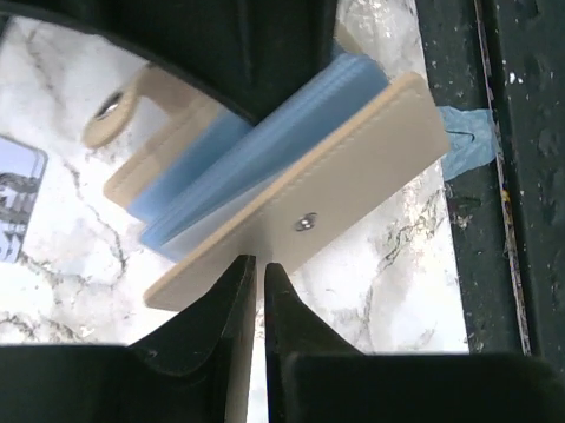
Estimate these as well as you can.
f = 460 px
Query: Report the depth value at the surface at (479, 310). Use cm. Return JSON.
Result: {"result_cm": 23.0}
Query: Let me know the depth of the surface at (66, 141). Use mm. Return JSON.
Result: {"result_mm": 199}
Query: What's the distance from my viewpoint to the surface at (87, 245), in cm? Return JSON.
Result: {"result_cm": 20.7}
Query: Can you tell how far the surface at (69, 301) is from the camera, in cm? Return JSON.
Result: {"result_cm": 21.1}
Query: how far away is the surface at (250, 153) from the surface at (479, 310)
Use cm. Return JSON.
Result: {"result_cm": 15.7}
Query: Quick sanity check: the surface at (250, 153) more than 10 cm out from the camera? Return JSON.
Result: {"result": true}
